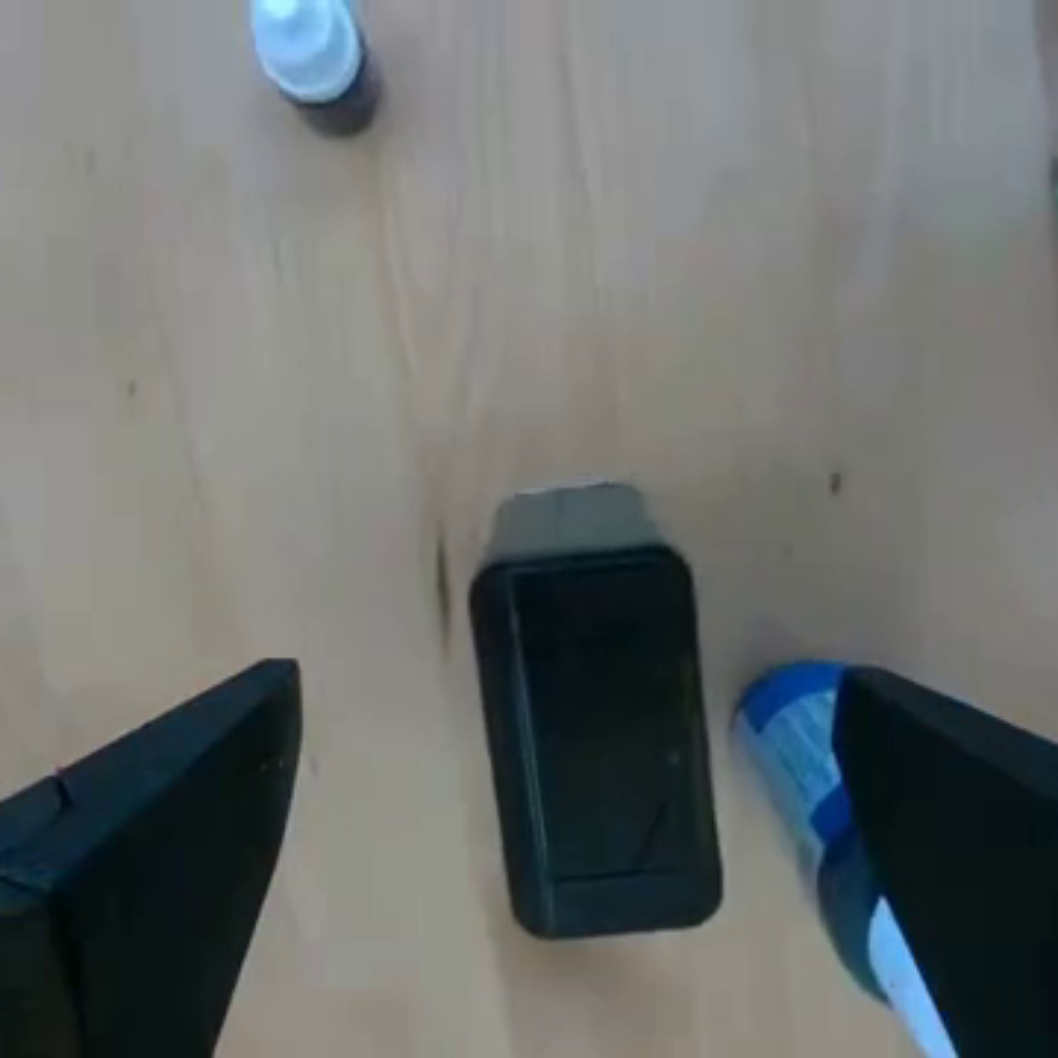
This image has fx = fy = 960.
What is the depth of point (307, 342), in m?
0.208
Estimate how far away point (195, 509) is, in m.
0.215
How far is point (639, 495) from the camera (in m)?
0.206
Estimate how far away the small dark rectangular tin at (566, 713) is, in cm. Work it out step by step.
Physical size ≈ 3.0 cm
Opposite edges: (485, 723), (701, 699)
Apparent size = sqrt((701 - 485)^2 + (723 - 699)^2) = 217 px
Distance from the camera = focal length * physical size / apparent size = 960 * 3.0 / 217 = 13.3 cm
